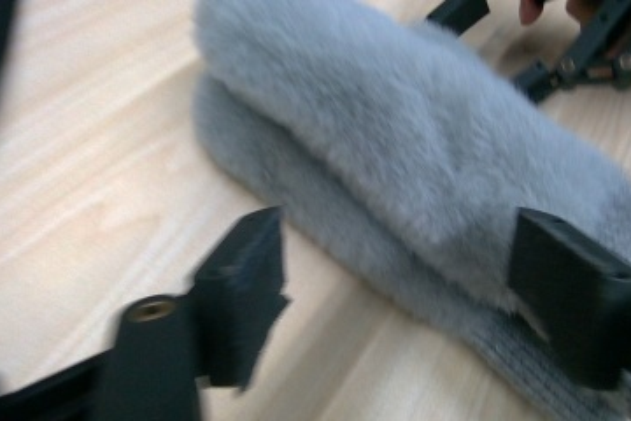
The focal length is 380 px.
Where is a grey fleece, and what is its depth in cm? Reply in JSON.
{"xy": [363, 121], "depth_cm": 12.8}
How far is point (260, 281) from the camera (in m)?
0.08
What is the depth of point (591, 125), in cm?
24.0
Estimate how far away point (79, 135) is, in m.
0.17
